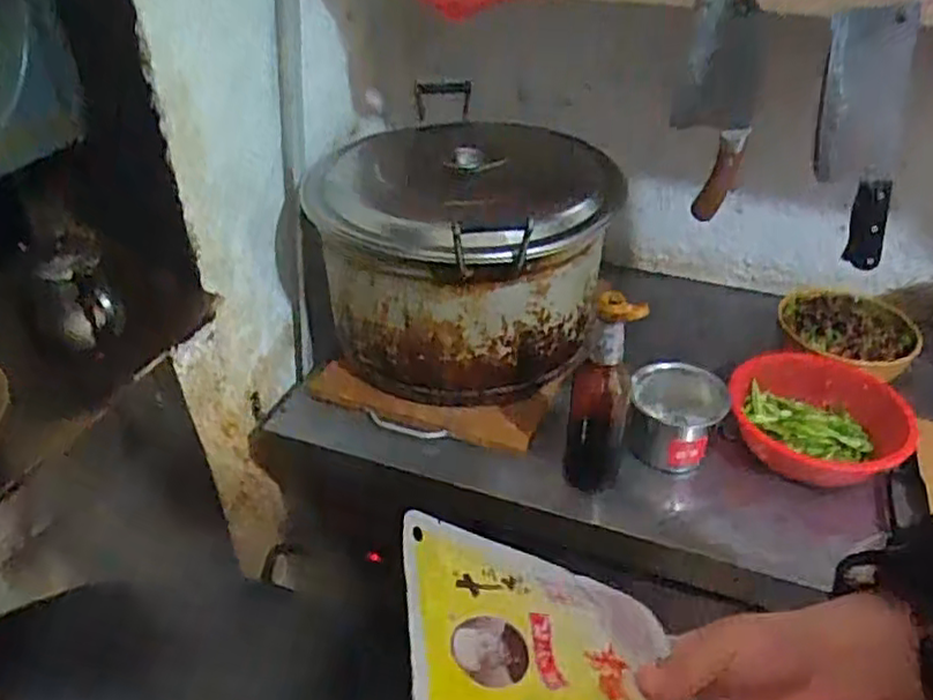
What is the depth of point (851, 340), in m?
0.98
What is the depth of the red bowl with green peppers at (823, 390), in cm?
91.3
